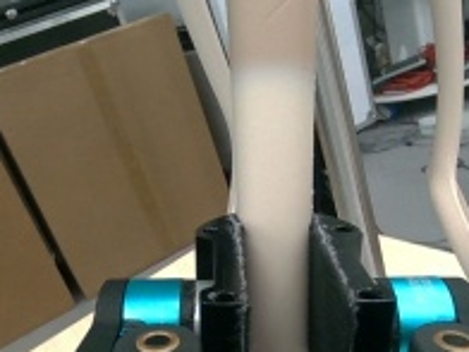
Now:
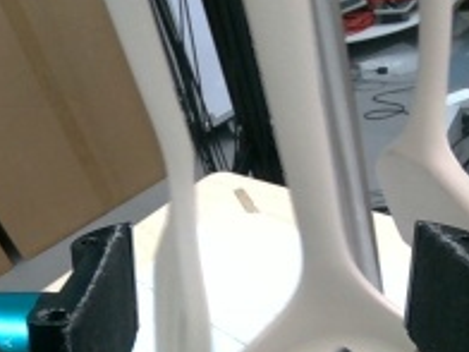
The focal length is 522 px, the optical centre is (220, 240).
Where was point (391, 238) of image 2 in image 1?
[419, 263]
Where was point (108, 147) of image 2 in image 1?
[171, 195]
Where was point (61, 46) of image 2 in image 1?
[132, 102]
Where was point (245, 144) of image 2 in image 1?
hidden
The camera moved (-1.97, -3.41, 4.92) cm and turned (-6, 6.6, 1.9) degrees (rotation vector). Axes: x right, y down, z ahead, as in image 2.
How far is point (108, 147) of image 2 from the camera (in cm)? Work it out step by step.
In image 1: (171, 195)
Lens distortion: small
Without the rotation = (171, 195) rotated by (6, -6.6, -1.9) degrees = (106, 141)
Parallax in y = 141 - 147 = -6 px, too small to triangulate
Depth ~ 198.7 cm
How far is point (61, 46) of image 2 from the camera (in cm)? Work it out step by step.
In image 1: (132, 102)
Lens distortion: small
Without the rotation = (132, 102) rotated by (6, -6.6, -1.9) degrees = (59, 41)
Parallax in y = 41 - 46 = -5 px, too small to triangulate
Depth ~ 177.1 cm
